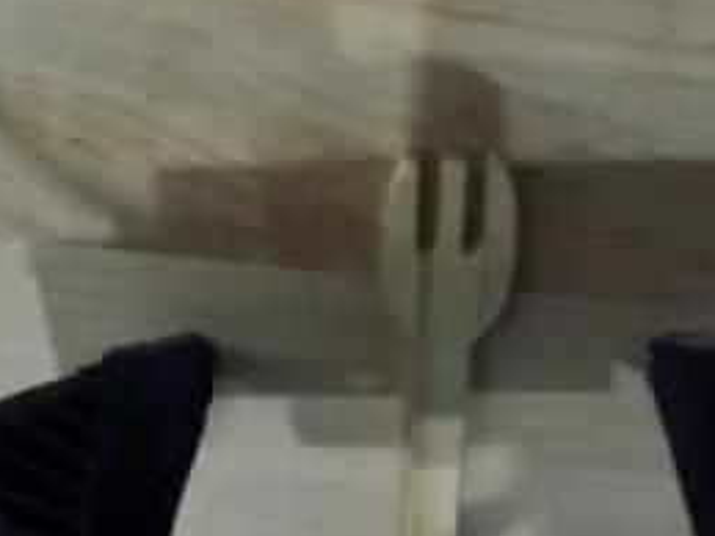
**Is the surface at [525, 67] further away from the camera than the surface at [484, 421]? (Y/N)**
N

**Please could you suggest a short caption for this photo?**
Pale fork between gripper fingers

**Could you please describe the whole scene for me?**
A pale, three-pronged fork lies on a light surface with a wood-grain look, its prongs pointing toward the top of the picture. Dark gripper fingers reach in from the left and right edges, and shadows fall across the surface. The image is somewhat blurry and dimly lit.

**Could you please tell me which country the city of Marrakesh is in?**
Morocco

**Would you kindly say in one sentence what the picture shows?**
The picture shows a pale fork with three prongs lying on a wood-grain surface between two dark gripper fingers.

